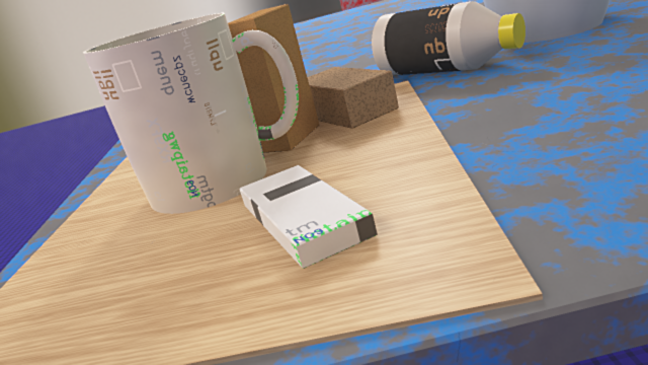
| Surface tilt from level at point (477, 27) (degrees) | 66 |
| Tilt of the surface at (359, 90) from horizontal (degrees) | 89 |
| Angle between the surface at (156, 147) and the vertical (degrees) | 2 |
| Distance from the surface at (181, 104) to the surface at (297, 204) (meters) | 0.100 |
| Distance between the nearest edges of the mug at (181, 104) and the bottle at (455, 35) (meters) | 0.183 |
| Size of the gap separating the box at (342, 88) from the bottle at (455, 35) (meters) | 0.056 |
